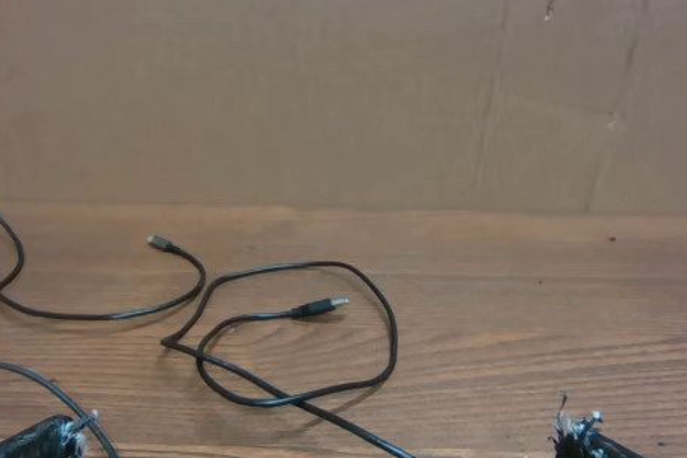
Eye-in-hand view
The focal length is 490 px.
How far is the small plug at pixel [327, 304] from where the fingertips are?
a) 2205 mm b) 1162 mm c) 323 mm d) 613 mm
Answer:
c
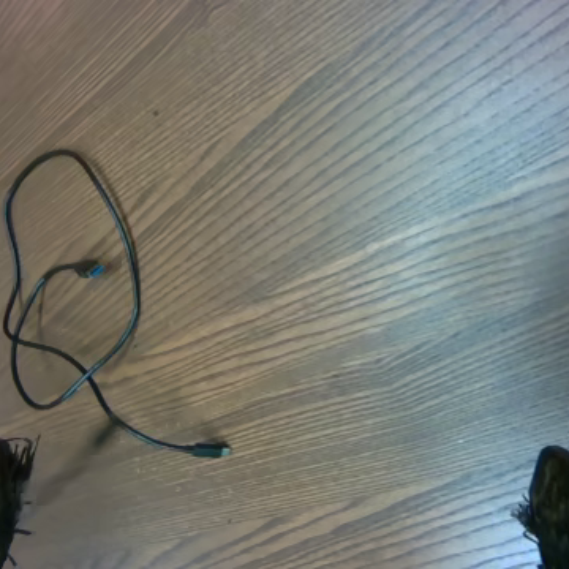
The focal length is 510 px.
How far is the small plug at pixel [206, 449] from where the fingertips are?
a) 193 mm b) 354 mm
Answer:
b
